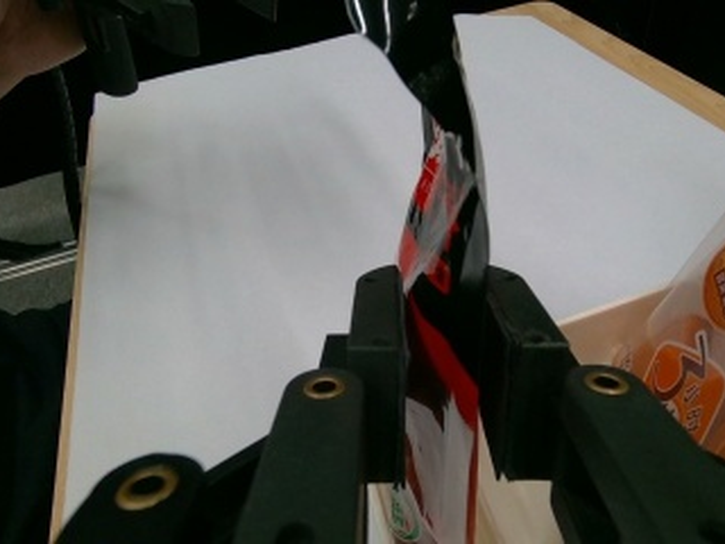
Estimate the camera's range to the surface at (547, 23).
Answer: 57.5 centimetres from the camera.
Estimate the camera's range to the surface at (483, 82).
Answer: 47.9 centimetres from the camera.
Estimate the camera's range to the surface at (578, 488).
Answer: 6.8 centimetres from the camera.
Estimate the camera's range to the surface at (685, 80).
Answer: 45.9 centimetres from the camera.
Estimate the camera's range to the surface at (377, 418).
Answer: 7.7 centimetres from the camera.
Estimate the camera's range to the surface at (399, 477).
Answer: 7.9 centimetres from the camera.
